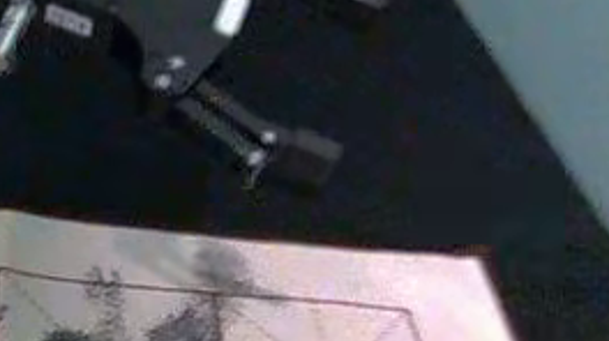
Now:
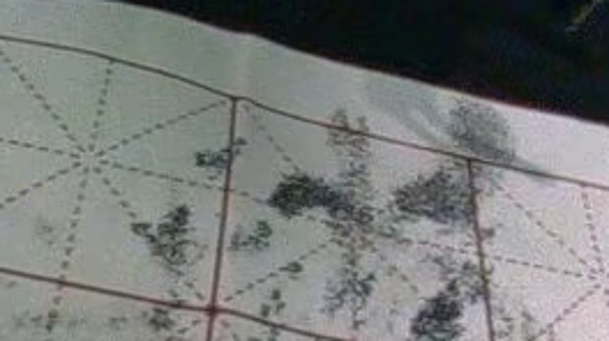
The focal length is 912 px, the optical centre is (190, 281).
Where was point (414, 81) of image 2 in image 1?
[158, 232]
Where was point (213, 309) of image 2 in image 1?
out of view
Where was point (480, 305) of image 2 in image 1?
out of view
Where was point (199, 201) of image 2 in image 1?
out of view
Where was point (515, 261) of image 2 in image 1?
out of view
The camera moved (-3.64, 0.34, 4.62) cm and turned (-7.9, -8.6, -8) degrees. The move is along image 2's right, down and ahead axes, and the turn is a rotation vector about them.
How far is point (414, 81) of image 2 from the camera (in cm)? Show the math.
Match in image 1: (158, 232)
Lens distortion: small
With the camera's turn undone = (158, 232) rotated by (7.9, 8.6, 8) degrees = (312, 109)
Shift in x = 312 − 414 = -102 px
Pixels from centre = 312 − 190 = 122 px
Depth = (focal length × move right − pixels from centre × move ahead) ÷ shift = (912 × (-3.64) − 122 × 4.62) ÷ (-102) = (-3319.68 − 563.64) ÷ (-102) = -3883.32 ÷ (-102) = 38.1 cm
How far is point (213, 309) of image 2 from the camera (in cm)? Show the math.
Match in image 1: out of view, so can't triangulate
Estimated depth ≈ 29.6 cm
